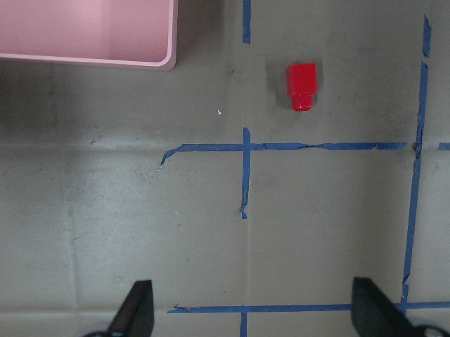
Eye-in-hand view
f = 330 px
**Question:** Align with the red block at <302, 75>: left or right?
**Answer:** right

**Question:** How far ahead of the fingertips is the red block at <302, 75>, measured along the gripper's pointing direction? Use mm.
**Answer:** 259

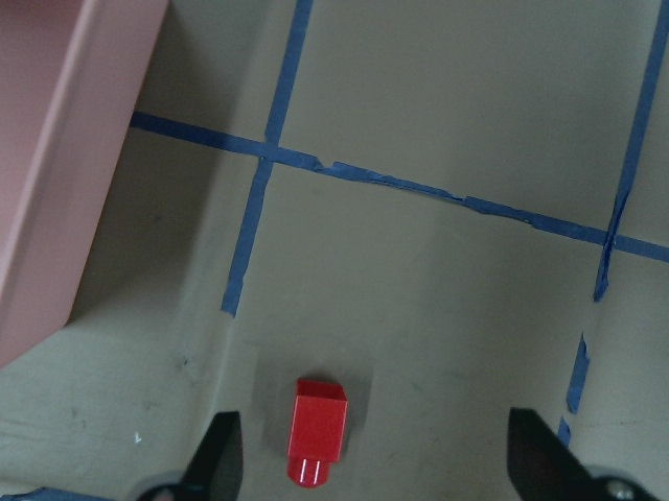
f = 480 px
**Question:** Align with the red block at <321, 404>: left or right?
**Answer:** left

**Question:** How far ahead of the fingertips is the red block at <321, 404>, measured along the gripper's pointing direction? Use mm.
**Answer:** 125

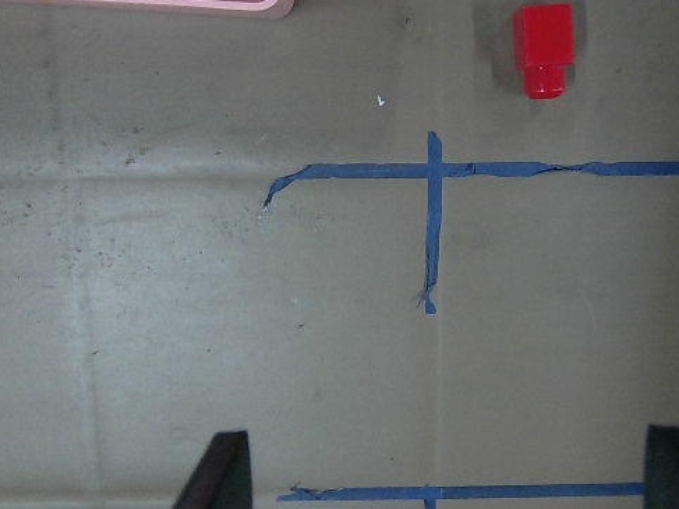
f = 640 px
**Question:** Align with the red block at <543, 27>: left or right?
**Answer:** right

**Question:** How far ahead of the fingertips is the red block at <543, 27>, measured along the gripper's pointing direction? Use mm.
**Answer:** 258

